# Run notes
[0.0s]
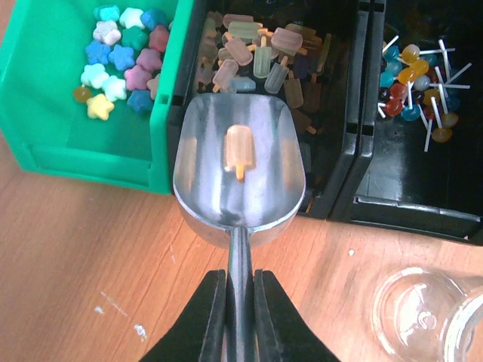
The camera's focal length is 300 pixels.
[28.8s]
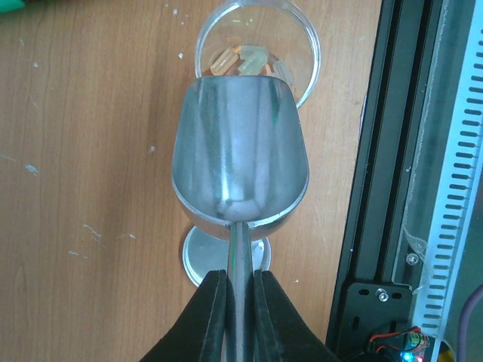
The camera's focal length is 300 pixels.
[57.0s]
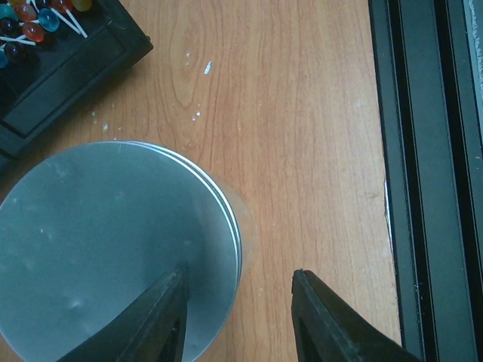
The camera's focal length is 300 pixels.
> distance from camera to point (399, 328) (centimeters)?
Roughly 17.8 centimeters
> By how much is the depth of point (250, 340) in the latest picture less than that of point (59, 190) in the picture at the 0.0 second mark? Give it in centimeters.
6.8 centimeters
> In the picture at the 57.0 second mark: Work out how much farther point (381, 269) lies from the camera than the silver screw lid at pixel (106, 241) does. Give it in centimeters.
Roughly 8.3 centimeters
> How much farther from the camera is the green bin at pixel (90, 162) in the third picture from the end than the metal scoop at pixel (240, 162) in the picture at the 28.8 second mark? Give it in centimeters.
10.5 centimeters
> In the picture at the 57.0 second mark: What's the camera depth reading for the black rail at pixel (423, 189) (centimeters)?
Roughly 18.6 centimeters
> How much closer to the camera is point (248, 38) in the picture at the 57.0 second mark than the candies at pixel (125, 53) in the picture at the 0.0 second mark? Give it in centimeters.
5.1 centimeters
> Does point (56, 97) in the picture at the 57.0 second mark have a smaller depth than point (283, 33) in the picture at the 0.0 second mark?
Yes
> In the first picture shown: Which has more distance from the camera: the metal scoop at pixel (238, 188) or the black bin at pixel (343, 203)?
The black bin
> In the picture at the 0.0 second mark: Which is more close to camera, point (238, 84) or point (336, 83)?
Point (336, 83)
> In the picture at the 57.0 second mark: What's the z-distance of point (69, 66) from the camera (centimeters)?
Roughly 18.3 centimeters
